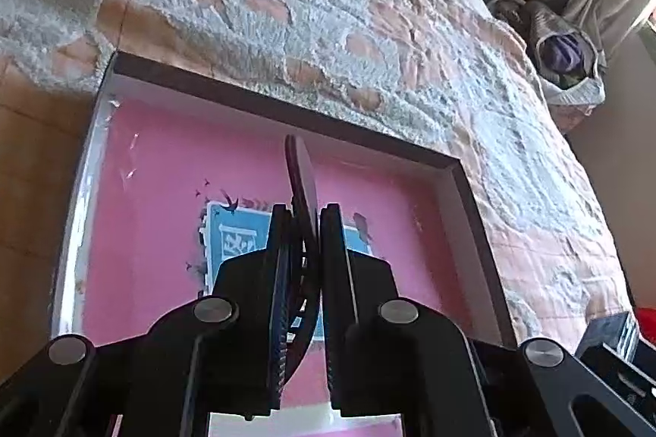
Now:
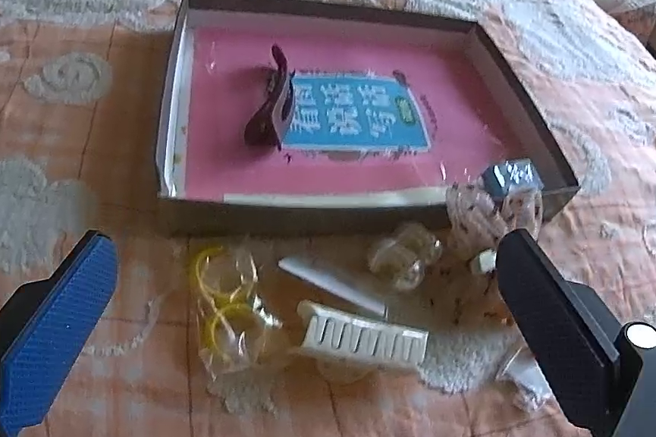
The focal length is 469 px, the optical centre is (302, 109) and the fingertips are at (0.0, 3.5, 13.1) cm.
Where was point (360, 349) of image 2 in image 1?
out of view
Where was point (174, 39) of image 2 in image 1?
[90, 120]
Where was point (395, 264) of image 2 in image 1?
out of view
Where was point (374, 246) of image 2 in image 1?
out of view
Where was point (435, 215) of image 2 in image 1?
out of view
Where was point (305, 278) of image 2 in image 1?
out of view
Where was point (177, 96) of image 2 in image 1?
[79, 224]
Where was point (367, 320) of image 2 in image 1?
out of view
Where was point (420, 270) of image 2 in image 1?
out of view
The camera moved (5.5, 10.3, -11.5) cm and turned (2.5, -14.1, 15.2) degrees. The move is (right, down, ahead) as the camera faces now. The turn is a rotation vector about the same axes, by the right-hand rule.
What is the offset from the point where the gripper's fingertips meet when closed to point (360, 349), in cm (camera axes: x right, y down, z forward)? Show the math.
Same point in image 1: out of view, so can't triangulate
Depth by eye ≈ 21.2 cm
Right of the camera ≈ 2.9 cm
Down from the camera ≈ 12.0 cm
From the fingertips = (right, down, depth) − fingertips = (2.9, 12.0, 21.2) − (0.0, 3.5, 13.1) = (2.9, 8.5, 8.1) cm
Is that point where the fingertips would close? no
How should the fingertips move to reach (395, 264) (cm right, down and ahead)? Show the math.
Same point in image 1: out of view, so can't triangulate
Depth by eye ≈ 25.7 cm
Right of the camera ≈ 5.4 cm
Down from the camera ≈ 9.0 cm
From the fingertips = (right, down, depth) − fingertips = (5.4, 9.0, 25.7) − (0.0, 3.5, 13.1) = (5.4, 5.5, 12.6) cm
Is that point where the fingertips would close? no
